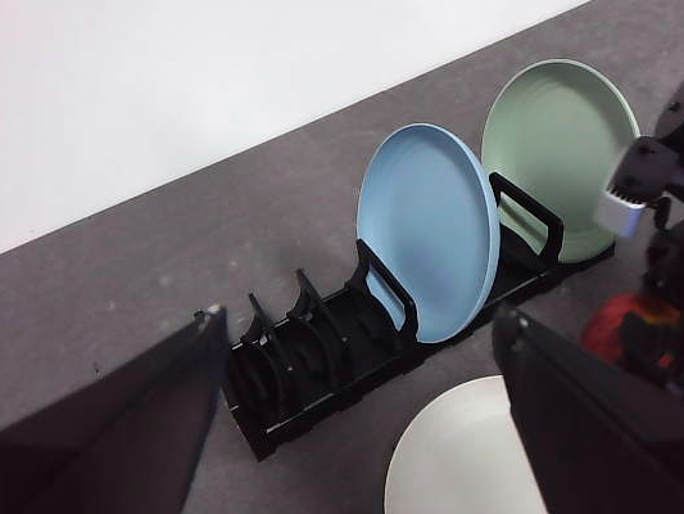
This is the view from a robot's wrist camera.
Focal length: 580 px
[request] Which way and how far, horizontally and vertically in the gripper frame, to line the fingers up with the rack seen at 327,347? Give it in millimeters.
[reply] The gripper should go 32 mm to the left and 249 mm down.
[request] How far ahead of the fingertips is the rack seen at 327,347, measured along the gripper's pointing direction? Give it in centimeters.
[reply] 35.9 cm along the approach axis.
